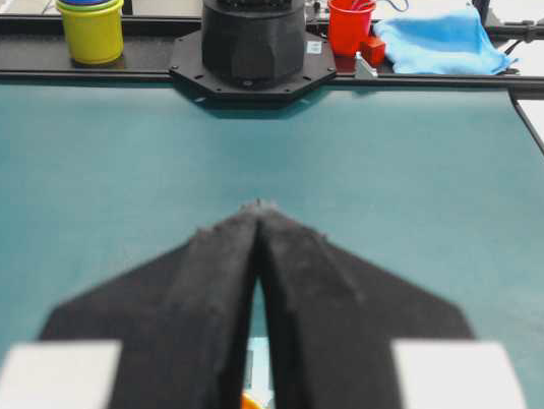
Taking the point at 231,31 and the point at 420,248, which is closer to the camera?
the point at 420,248

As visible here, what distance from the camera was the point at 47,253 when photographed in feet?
1.802

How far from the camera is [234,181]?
0.645 metres

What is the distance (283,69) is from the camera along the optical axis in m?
0.749

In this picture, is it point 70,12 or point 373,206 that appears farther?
point 70,12

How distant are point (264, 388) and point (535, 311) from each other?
0.224 m

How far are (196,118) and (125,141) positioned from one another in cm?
9.4

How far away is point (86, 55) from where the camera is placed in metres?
0.828

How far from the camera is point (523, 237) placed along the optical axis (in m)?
0.584

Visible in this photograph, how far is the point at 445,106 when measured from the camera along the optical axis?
0.793 meters

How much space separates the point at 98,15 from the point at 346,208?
1.368 feet

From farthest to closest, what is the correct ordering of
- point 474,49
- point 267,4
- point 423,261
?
point 474,49 > point 267,4 > point 423,261

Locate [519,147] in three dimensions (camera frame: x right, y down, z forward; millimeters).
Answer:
(270, -63, 718)

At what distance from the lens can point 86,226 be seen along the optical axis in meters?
0.581

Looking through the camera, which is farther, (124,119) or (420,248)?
(124,119)

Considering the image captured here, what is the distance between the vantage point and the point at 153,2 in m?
1.896

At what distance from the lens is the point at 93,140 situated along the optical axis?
27.83 inches

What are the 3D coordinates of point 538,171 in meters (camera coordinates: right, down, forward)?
(0.274, -0.034, 0.676)

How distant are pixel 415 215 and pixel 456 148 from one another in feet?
0.466

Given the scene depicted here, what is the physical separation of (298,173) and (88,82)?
32.7 cm

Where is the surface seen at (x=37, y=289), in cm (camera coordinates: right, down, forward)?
(-18.9, 6.8, 51.3)

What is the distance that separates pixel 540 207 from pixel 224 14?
1.248 feet

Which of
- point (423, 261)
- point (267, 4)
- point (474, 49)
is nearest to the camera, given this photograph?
point (423, 261)
